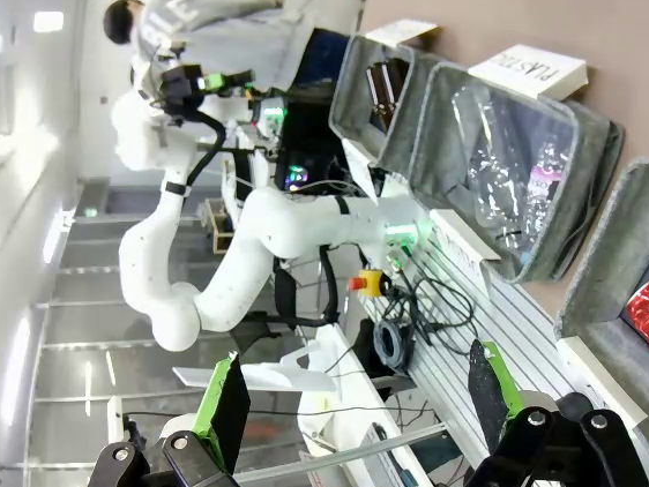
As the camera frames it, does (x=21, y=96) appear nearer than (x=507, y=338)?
No

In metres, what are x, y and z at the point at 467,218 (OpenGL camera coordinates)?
(0.223, 0.040, -0.631)

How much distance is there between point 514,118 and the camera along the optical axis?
1.788 ft

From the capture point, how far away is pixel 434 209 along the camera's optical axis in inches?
24.26

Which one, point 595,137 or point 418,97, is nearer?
point 595,137

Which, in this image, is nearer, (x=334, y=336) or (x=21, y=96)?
(x=334, y=336)

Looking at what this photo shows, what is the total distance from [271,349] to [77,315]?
180.9 cm

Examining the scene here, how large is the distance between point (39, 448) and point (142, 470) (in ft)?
10.140

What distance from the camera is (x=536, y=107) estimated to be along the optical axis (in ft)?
1.641

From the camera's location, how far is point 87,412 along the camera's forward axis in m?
2.545

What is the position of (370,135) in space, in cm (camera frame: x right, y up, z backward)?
(9.9, 24.0, -90.4)

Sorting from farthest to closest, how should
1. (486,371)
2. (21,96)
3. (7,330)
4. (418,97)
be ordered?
1. (21,96)
2. (7,330)
3. (418,97)
4. (486,371)

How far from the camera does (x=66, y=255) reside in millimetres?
3907

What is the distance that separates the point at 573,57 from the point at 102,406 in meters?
3.290

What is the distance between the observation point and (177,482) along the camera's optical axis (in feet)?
0.290

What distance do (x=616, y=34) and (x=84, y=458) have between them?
320.8 cm

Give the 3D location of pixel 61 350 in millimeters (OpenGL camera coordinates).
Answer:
(-2176, -847, -2904)

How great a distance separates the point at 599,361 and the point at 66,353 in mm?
3573

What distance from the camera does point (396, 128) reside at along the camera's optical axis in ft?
2.228

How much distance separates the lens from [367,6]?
3.168 feet

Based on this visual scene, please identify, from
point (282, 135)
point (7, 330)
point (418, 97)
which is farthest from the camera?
point (7, 330)

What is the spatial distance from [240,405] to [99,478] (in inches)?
2.33

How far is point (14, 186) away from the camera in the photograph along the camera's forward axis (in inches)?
115.05
